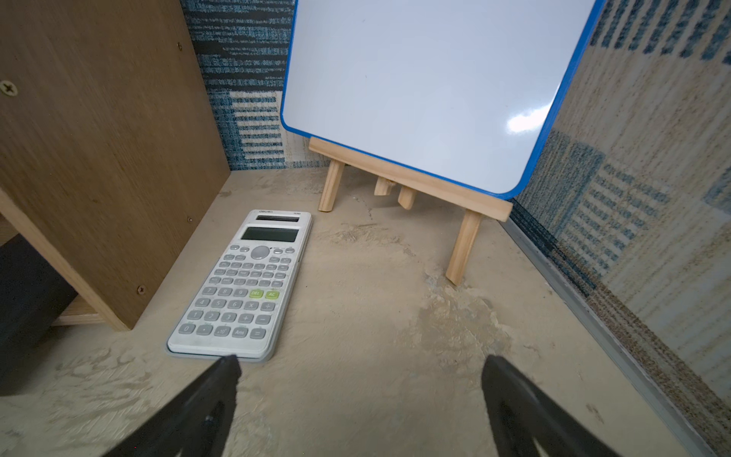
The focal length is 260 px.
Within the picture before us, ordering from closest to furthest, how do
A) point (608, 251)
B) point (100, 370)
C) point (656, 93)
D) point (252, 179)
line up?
point (100, 370)
point (656, 93)
point (608, 251)
point (252, 179)

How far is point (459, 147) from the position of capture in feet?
0.755

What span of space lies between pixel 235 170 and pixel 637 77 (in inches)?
21.56

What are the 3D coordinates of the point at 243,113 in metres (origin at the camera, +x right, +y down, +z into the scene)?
(-0.195, -0.175, 0.424)

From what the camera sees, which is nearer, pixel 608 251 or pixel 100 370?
pixel 100 370

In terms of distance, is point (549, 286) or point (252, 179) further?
point (252, 179)

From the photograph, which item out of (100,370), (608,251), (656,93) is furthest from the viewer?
(608,251)

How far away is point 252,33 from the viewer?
36.9 centimetres

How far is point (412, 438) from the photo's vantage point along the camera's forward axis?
0.167 metres

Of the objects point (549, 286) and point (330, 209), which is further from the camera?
point (330, 209)

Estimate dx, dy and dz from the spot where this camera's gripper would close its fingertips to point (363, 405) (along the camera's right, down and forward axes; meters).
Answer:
(0.001, 0.066, 0.085)

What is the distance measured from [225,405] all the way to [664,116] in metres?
0.371

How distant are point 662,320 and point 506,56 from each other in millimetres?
262

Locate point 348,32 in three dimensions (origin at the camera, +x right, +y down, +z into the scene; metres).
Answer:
(-0.014, -0.196, 0.277)

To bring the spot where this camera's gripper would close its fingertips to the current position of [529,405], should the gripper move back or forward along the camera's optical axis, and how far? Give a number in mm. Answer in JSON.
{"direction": "back", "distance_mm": 24}

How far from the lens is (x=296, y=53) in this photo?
1.050 feet

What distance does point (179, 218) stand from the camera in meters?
0.284

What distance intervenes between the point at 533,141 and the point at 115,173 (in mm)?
331

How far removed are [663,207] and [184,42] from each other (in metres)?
0.519

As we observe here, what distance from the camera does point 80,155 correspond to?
0.578 ft

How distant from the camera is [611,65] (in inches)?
10.37

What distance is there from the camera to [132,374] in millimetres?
192

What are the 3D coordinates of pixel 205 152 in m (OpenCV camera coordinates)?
(-0.209, -0.093, 0.342)

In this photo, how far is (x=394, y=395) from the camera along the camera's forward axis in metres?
0.186

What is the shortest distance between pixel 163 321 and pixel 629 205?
17.76 inches

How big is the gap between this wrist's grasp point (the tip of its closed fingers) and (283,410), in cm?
12.0

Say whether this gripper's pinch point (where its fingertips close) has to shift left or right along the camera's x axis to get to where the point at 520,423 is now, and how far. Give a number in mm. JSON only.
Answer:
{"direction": "right", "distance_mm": 47}
